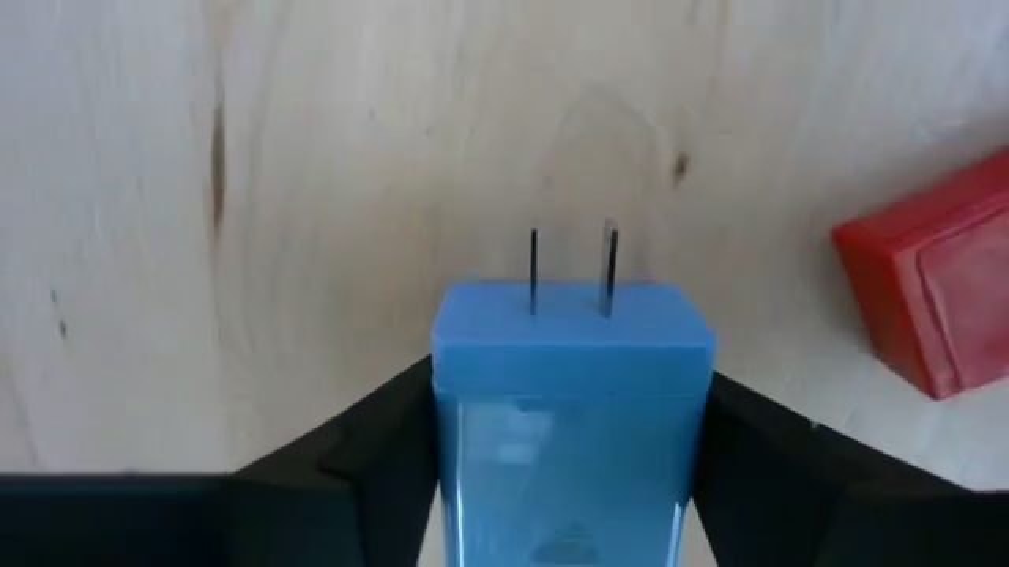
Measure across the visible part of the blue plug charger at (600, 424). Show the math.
Actual size ~ 4.2 cm
Edge pixels: (437, 424), (700, 424)
Size in pixels = 700 - 437 = 263 px
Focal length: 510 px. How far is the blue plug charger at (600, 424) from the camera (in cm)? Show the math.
Depth = focal length * actual size / size in pixels = 510 * 4.2 / 263 = 8.1 cm
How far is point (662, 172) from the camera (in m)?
0.10
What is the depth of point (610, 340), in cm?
7.8
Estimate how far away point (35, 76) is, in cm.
9.1
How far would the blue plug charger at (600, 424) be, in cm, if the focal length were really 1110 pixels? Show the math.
Depth = focal length * actual size / size in pixels = 1110 * 4.2 / 263 = 17.7 cm
